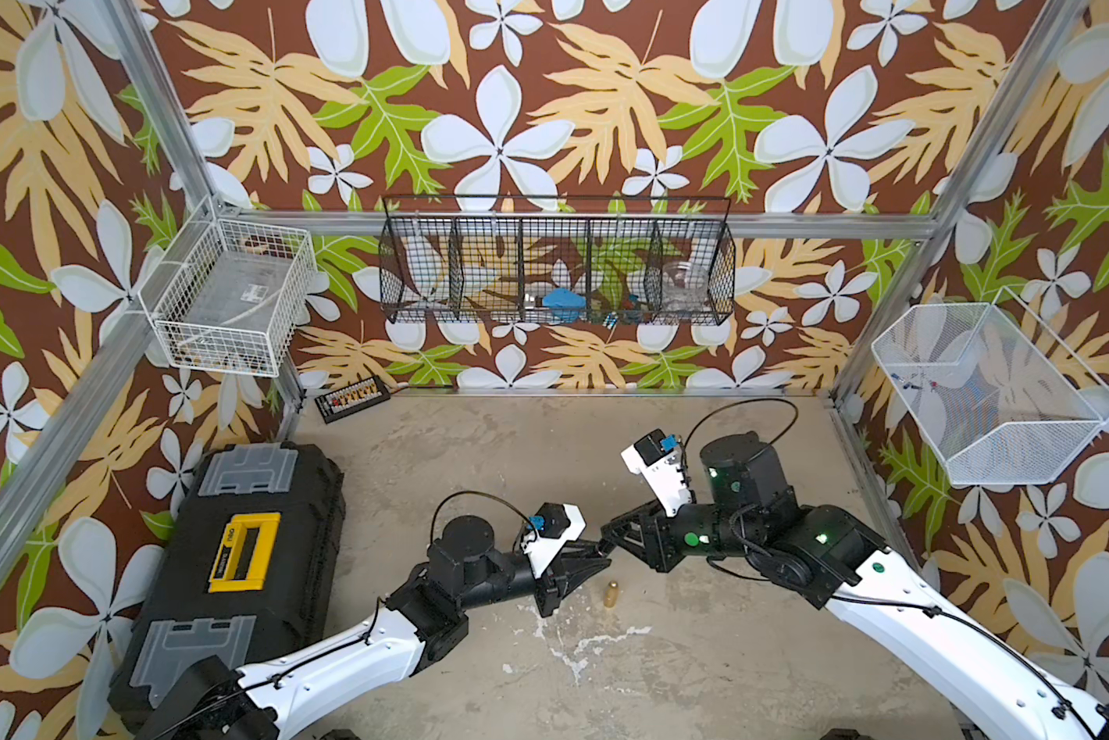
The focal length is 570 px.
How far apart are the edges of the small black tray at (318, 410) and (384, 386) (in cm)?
14.2
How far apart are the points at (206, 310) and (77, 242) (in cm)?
18.5
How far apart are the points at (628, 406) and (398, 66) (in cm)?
72.2
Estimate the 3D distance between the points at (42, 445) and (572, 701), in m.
0.724
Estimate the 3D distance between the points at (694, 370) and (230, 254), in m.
0.905
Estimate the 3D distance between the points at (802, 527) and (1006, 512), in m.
0.515
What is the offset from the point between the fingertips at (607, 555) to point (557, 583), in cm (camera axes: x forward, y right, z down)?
-6.6, -6.7, 2.0
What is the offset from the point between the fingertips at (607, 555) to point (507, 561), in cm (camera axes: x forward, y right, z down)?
-5.2, -12.5, -0.2
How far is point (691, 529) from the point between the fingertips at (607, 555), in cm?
15.1
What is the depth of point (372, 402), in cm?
120.9
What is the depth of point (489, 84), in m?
0.796
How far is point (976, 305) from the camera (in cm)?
88.3
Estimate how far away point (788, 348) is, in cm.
118.6
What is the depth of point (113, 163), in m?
0.731
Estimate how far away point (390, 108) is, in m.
0.824
